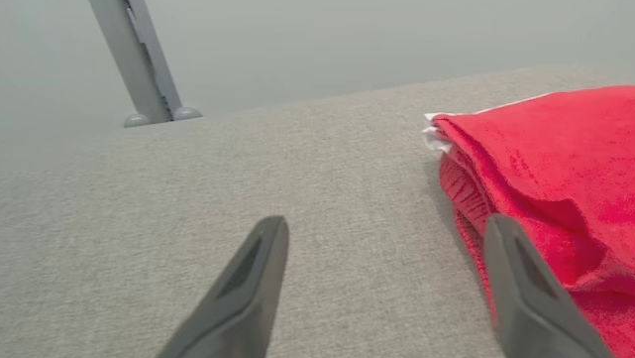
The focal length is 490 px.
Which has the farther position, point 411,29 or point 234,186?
point 411,29

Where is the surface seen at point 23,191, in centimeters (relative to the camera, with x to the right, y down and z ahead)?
(-18.1, 0.8, 32.2)

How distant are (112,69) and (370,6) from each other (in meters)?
0.360

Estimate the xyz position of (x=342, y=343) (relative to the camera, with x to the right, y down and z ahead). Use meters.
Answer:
(0.009, 0.062, 0.182)

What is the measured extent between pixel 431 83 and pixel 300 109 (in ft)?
0.362

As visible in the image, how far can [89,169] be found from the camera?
337 millimetres

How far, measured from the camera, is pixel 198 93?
0.722 metres

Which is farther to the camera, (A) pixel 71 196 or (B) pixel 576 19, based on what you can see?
(B) pixel 576 19

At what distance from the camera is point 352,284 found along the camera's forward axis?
0.206 m

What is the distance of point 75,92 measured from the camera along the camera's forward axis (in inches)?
28.22

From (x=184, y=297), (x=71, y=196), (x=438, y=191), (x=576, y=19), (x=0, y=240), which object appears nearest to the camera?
(x=184, y=297)

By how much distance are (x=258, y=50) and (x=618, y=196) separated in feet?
1.912

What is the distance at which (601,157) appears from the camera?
0.596ft

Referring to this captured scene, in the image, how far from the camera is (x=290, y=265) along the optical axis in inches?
8.73

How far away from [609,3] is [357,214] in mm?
625

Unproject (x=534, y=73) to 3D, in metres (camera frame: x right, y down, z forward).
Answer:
(0.178, -0.087, 0.387)

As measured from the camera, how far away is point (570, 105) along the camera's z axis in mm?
220

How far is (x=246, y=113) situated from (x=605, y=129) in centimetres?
26.3

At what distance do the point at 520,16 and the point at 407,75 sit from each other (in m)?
0.178

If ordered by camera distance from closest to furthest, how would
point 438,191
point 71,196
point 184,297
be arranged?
1. point 184,297
2. point 438,191
3. point 71,196

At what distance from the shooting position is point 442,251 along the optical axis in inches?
8.36

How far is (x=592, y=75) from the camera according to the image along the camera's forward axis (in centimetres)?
36.7
